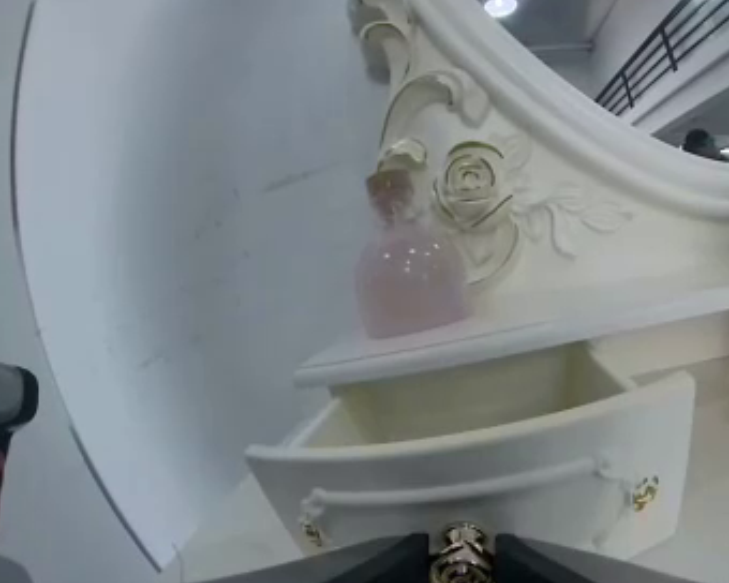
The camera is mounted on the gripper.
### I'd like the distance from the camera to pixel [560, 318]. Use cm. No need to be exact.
approx. 13cm

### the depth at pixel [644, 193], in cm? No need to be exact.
approx. 20cm

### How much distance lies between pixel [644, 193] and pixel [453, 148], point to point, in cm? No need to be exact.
approx. 16cm

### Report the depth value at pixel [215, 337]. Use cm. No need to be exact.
approx. 39cm

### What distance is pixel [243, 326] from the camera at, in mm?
approx. 375mm

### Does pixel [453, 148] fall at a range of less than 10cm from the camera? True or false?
false

